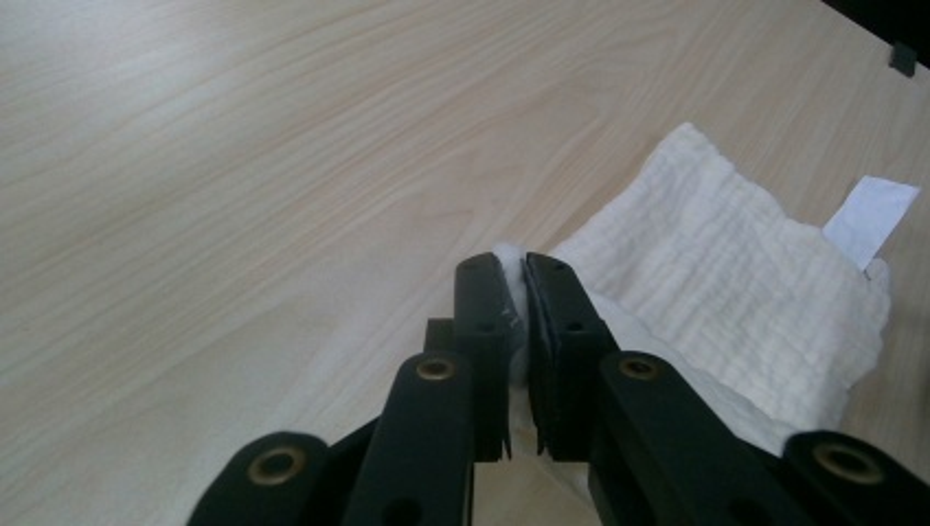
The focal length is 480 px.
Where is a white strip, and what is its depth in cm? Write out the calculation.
Location: (863, 222)
Endpoints: (848, 198), (890, 229)
Size in pixels = sqrt((890 - 848)^2 + (229 - 198)^2) = 52 px
Actual size: about 3.1 cm
Distance from the camera = focal length * actual size / size in pixels = 480 * 3.1 / 52 = 28.6 cm
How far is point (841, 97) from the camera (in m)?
0.353
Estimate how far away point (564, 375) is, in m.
0.076
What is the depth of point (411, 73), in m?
0.256
